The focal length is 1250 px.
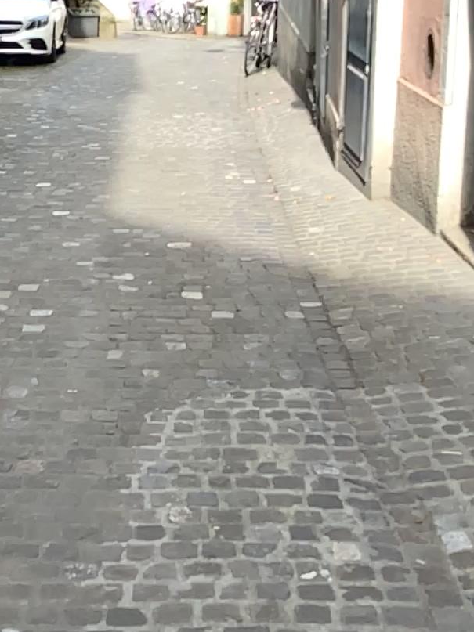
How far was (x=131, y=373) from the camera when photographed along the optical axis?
4.47 meters

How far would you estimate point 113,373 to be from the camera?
4.46 metres

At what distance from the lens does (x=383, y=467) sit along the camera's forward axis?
3730 mm

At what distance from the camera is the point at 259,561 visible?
125 inches

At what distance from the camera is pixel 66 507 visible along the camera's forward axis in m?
3.42

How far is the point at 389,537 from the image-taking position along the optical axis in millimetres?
3310
